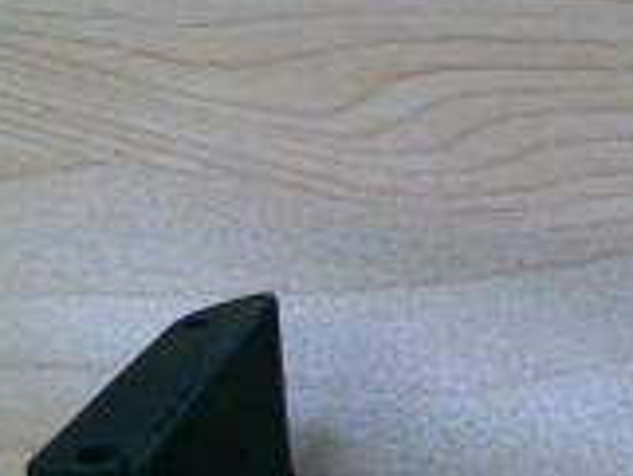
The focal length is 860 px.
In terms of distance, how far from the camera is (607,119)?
0.409 feet

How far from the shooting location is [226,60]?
145mm

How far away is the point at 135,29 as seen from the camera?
0.499 feet

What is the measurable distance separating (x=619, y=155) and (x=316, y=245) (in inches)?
1.81

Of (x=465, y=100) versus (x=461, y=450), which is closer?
(x=461, y=450)

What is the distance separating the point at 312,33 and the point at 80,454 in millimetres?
93

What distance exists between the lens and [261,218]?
0.414 feet

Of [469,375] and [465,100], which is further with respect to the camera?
[465,100]

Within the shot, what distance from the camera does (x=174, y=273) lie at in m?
0.12

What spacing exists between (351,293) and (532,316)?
25 millimetres

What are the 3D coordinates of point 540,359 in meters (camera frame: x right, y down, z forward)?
(0.029, 0.016, 0.106)

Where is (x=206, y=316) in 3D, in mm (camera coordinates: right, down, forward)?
(-11, 8, 90)

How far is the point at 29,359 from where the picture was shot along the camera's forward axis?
0.12 metres

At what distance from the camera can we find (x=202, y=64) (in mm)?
145

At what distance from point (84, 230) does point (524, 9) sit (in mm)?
76

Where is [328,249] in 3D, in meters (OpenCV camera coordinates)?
(0.002, 0.002, 0.121)

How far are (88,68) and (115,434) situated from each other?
3.62 inches

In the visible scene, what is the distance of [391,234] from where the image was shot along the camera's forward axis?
12.1 centimetres

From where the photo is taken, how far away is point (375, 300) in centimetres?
11.5

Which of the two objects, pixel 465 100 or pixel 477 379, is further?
pixel 465 100
